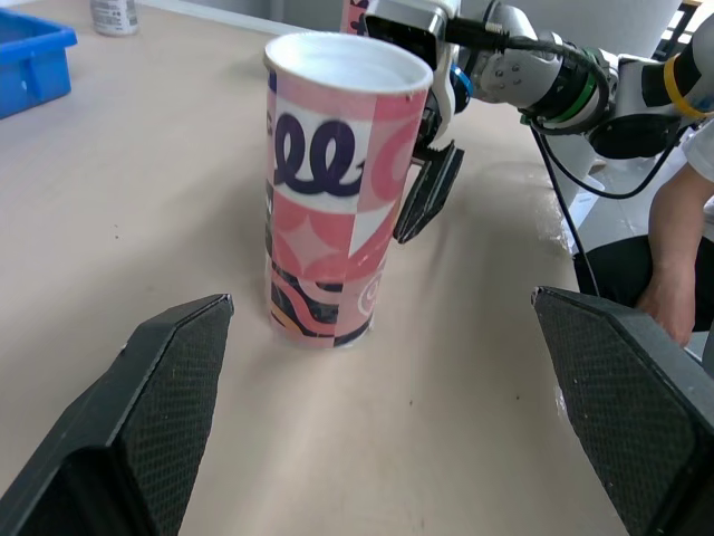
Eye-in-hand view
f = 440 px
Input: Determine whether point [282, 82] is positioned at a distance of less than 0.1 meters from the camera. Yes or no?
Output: no
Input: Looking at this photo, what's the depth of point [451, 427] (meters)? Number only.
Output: 0.217
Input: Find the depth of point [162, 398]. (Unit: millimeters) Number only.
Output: 66
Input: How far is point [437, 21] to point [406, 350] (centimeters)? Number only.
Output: 17.6
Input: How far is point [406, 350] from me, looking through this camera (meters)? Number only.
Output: 0.252
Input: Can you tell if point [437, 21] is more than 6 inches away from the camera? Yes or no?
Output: yes
